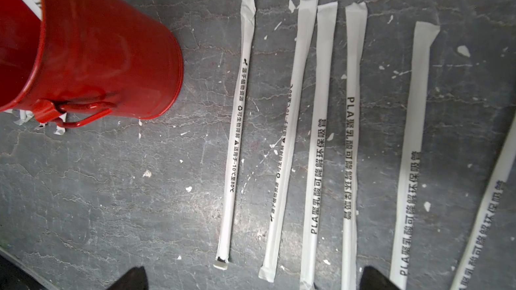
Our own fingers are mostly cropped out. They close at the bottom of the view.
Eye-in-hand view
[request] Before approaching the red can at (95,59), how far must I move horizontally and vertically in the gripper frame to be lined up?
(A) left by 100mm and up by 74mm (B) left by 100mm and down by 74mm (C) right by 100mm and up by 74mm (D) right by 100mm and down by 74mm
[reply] (A) left by 100mm and up by 74mm
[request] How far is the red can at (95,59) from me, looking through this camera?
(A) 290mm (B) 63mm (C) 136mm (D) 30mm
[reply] (C) 136mm
